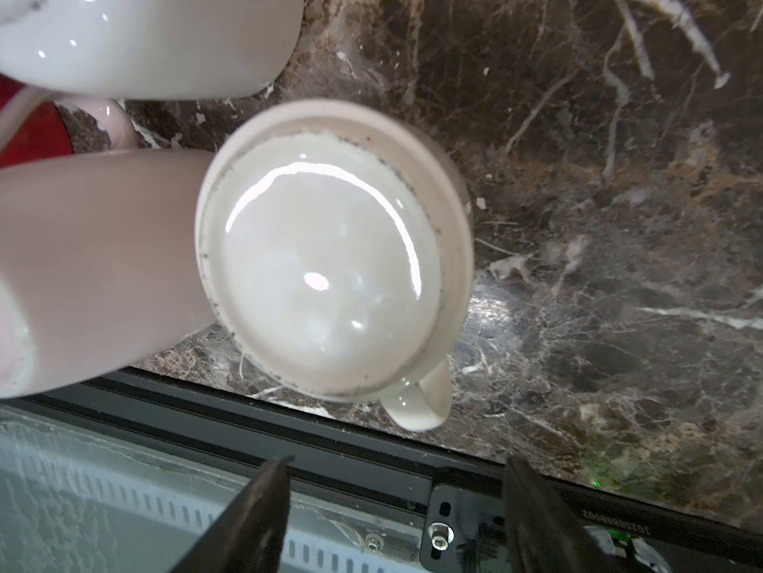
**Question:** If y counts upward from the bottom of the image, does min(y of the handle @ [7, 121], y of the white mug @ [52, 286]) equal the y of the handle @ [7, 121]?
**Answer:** no

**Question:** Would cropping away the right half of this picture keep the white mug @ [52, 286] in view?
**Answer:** yes

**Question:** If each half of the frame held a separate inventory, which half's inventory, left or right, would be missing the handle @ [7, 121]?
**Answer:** right

